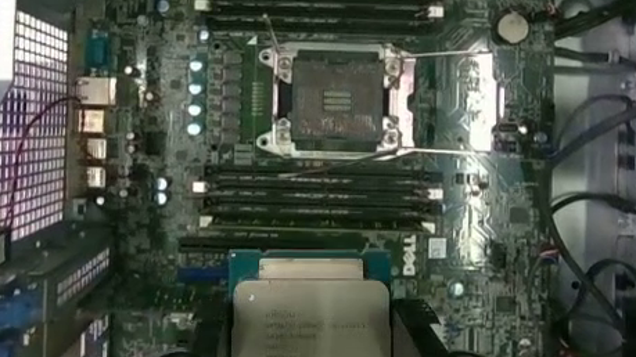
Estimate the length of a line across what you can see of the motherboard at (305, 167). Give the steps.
Actual size ~ 29.6 cm
Opposite edges: (79, 165), (535, 171)
Size in pixels = sqrt((535 - 79)**2 + (171 - 165)**2) = 456 px
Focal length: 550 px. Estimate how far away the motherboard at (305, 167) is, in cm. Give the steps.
Distance from the camera = focal length * actual size / size in pixels = 550 * 29.6 / 456 = 35.7 cm
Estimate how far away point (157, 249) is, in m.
0.360
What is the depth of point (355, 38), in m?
0.362
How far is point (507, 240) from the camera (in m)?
0.360
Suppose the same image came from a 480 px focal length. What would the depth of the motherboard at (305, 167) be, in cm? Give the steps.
Distance from the camera = focal length * actual size / size in pixels = 480 * 29.6 / 456 = 31.2 cm
